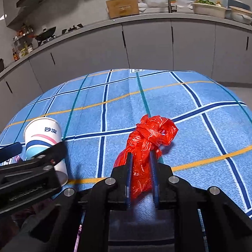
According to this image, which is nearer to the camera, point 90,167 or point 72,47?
point 90,167

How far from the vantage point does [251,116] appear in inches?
5.65

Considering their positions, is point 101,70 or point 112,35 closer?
point 112,35

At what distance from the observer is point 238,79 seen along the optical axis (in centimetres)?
104.6

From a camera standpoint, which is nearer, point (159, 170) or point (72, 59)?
point (159, 170)

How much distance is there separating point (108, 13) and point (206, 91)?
68.16 inches

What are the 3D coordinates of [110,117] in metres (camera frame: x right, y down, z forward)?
(-0.028, -0.014, 0.232)

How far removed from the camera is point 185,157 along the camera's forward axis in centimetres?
14.4

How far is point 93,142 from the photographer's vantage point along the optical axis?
0.667ft

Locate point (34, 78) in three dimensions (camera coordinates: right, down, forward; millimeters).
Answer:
(-1219, -603, 1376)

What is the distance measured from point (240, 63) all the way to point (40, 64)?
2.268m

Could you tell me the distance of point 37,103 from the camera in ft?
1.094

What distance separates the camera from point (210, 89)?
201mm

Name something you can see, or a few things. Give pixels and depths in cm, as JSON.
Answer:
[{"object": "knotted red plastic bag", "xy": [147, 143], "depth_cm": 12.2}]

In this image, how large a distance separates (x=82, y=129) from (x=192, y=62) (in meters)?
1.248

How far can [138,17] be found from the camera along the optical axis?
852mm

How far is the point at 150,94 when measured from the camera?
23.8 centimetres

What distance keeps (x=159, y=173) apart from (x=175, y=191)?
0.059 feet
